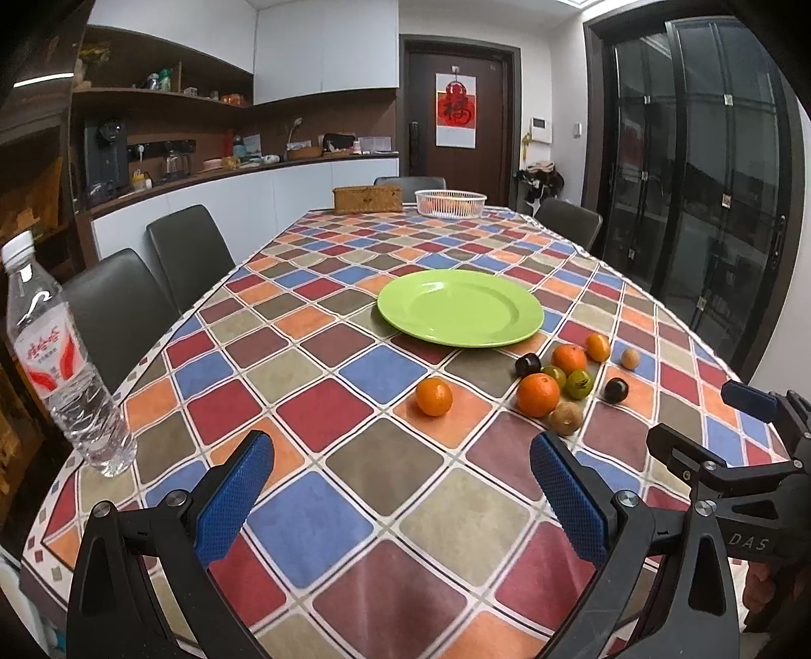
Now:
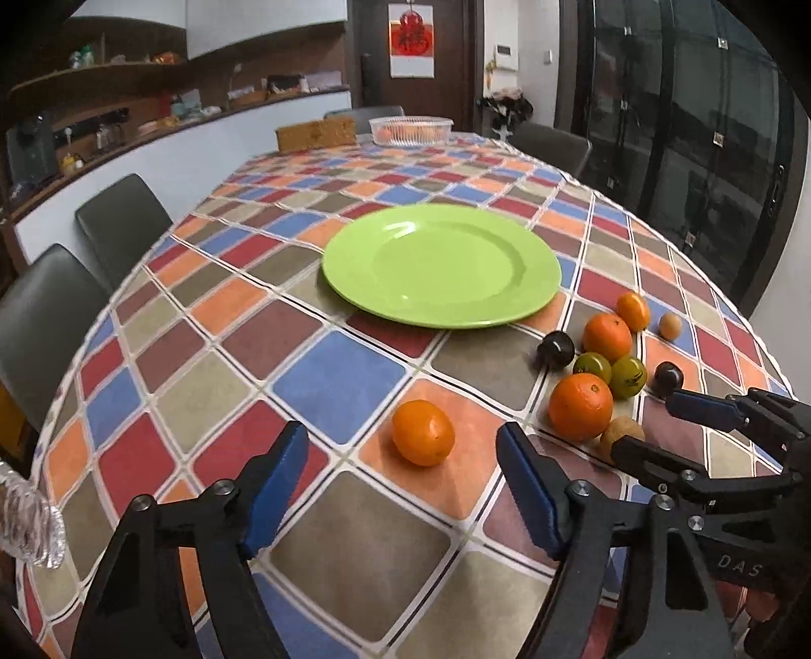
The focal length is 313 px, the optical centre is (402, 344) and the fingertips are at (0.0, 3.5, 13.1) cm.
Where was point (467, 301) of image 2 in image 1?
[473, 333]
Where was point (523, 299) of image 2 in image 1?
[511, 333]
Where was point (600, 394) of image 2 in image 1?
[548, 384]
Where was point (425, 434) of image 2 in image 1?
[434, 393]
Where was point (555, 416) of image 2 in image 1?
[519, 400]
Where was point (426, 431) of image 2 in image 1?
[434, 391]
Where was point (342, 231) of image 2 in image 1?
[390, 284]
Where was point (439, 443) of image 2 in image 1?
[442, 399]
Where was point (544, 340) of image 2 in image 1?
[520, 358]
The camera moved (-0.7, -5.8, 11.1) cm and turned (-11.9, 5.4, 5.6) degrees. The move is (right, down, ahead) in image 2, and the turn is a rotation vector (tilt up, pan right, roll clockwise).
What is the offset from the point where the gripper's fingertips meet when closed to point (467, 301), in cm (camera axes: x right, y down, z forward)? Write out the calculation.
In image 1: (473, 333)
Lens distortion: small
Without the rotation = (473, 333) rotated by (11.9, -5.4, -5.6) degrees = (440, 262)
Shift in y = 262 − 301 = -39 px
Pixels from centre = 262 − 344 = -82 px
Depth = (focal length × move down − pixels from centre × move ahead) / shift = (313 × (-5.8) − (-82) × 11.1) / (-39) = (-1815.4 − (-910.2)) / (-39) = -905.2 / (-39) = 23.2 cm
Right of the camera = (x − centre x) × depth / focal length = (467 − 402) × 23.2 / 313 = 4.8 cm
Down from the camera = (y − centre y) × depth / focal length = (301 − 344) × 23.2 / 313 = -3.2 cm
Offset = (right, down, depth) − fingertips = (4.8, -3.2, 23.2) − (0.0, 3.5, 13.1) = (4.8, -6.7, 10.1) cm
Between the fingers? no
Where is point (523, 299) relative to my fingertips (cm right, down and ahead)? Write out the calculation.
In image 1: (511, 333)
Lens distortion: small
Without the rotation = (511, 333) rotated by (11.9, -5.4, -5.6) degrees = (477, 258)
Shift in x = 477 − 523 = -46 px
Pixels from centre = 477 − 402 = 75 px
Depth = (focal length × move right − pixels from centre × move ahead) / shift = (313 × (-0.7) − 75 × 11.1) / (-46) = (-219.1 − 832.5) / (-46) = -1051.6 / (-46) = 22.9 cm
Right of the camera ≈ 9.4 cm
Down from the camera ≈ -3.5 cm
Offset = (right, down, depth) − fingertips = (9.4, -3.5, 22.9) − (0.0, 3.5, 13.1) = (9.4, -7.0, 9.8) cm
Between the fingers? no
